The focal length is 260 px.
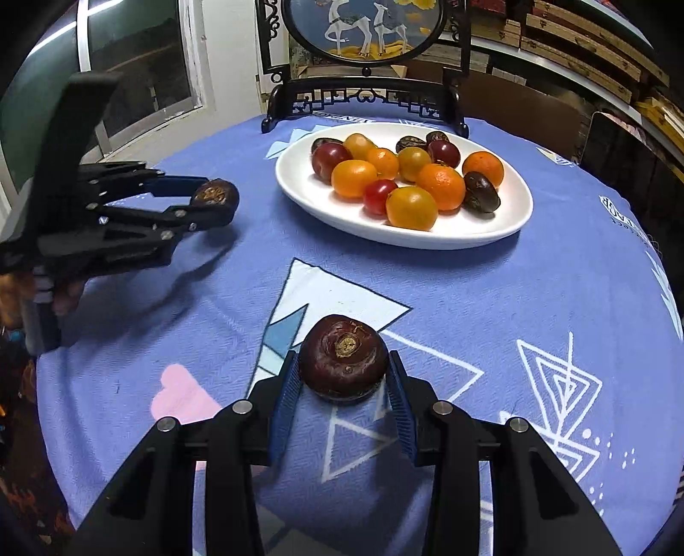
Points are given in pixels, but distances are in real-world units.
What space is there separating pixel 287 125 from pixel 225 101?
3.331 feet

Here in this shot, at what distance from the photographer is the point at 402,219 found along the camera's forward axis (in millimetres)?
172

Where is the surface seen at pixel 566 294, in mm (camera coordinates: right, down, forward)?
(184, 2, 160)

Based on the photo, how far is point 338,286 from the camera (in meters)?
0.17

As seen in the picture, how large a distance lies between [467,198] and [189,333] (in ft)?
0.79

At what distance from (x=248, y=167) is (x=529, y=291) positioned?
0.34 meters

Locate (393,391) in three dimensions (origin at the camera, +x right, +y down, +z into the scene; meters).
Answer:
(0.021, 0.042, 0.105)

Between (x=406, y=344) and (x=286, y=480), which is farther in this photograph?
(x=406, y=344)

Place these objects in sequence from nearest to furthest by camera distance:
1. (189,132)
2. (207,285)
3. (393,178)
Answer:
(207,285) → (393,178) → (189,132)

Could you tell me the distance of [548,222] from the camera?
220mm

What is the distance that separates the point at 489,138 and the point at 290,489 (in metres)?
0.59

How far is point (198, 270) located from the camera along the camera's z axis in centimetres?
18.5

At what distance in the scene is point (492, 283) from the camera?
0.17 m

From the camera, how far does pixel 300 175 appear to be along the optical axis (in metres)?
0.24

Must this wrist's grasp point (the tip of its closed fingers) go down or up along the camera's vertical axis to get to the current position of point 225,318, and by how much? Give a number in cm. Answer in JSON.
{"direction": "up", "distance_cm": 1.9}

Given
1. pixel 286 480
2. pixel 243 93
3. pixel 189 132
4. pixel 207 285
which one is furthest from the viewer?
pixel 243 93

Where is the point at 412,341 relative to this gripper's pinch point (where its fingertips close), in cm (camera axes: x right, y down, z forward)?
(3.8, -0.8, 1.6)

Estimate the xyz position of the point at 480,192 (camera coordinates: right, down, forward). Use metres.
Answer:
(0.114, -0.083, 0.188)

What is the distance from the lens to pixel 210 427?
6.4 cm

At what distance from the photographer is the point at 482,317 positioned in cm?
15.3

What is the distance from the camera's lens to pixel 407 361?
0.452 feet

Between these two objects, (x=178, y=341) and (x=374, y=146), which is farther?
(x=374, y=146)

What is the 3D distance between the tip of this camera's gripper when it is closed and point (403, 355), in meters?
0.03

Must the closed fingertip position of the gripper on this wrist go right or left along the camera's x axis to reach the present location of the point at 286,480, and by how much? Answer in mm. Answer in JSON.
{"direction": "left", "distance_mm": 28}

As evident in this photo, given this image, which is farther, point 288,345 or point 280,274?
point 280,274

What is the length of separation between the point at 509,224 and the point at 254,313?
7.83 inches

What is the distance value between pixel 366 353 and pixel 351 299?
0.188 ft
